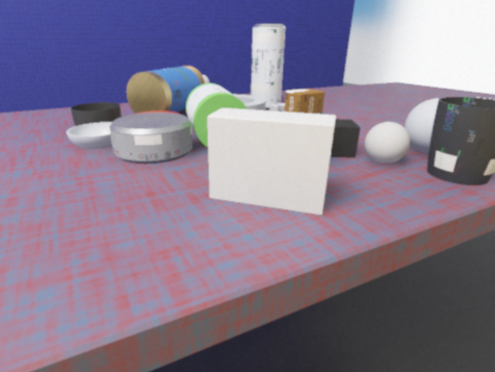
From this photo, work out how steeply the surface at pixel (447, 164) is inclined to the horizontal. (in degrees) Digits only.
83
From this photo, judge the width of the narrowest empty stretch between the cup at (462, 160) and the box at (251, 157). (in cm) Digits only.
11.1
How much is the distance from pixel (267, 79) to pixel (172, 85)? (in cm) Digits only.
16.4
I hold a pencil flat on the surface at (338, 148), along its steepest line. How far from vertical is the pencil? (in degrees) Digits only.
0
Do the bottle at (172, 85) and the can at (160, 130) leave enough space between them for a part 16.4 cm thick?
no
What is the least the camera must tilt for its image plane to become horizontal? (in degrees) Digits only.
66
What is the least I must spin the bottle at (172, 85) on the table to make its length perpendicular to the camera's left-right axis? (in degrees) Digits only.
19
